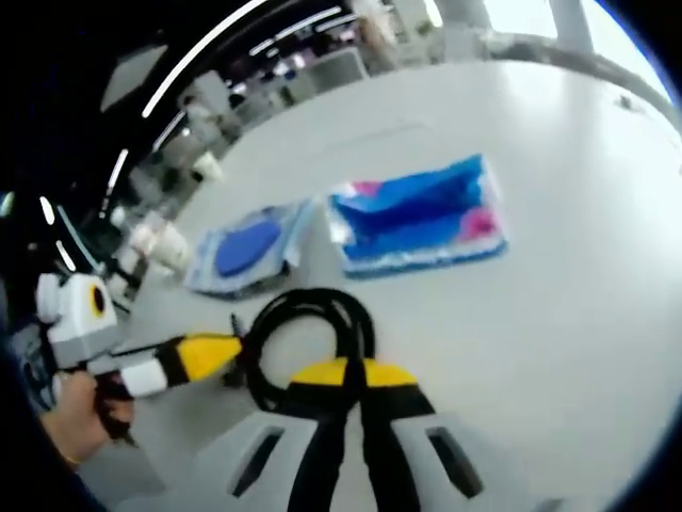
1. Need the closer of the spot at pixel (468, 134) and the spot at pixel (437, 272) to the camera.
spot at pixel (437, 272)
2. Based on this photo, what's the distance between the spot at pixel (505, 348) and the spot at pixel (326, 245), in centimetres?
17.0
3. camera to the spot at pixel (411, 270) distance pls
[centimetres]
16.1
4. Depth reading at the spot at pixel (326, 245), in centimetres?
21.1
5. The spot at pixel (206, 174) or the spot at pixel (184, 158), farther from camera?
spot at pixel (184, 158)
